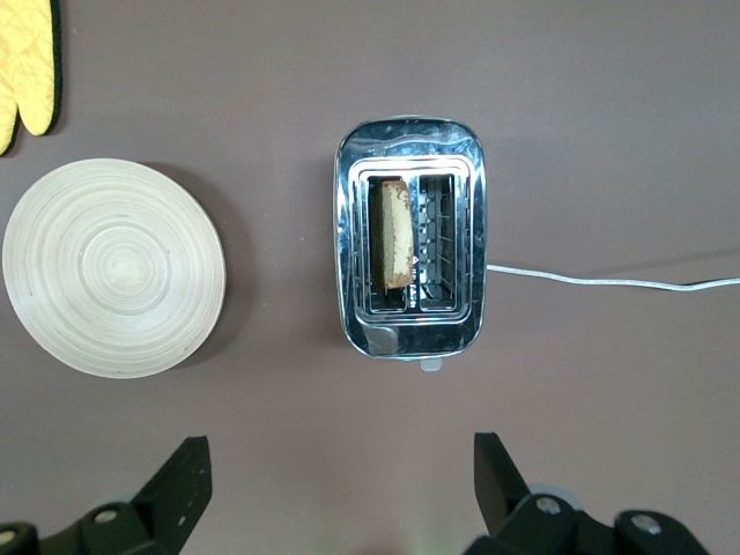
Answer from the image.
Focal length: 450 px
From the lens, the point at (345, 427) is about 677 mm away.
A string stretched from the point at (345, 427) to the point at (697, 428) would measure 537 mm.
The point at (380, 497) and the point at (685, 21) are 799 mm apart.
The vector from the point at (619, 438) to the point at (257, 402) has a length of 553 mm.
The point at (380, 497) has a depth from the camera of 694 mm.
